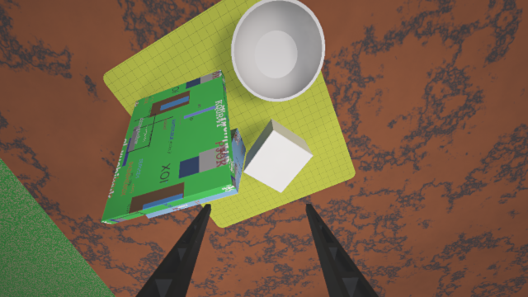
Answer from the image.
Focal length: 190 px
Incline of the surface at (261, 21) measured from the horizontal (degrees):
53
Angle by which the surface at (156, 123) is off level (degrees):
57
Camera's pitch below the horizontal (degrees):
66
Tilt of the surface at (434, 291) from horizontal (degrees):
0
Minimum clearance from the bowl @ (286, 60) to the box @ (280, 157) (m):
0.030
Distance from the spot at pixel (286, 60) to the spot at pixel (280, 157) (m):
0.120
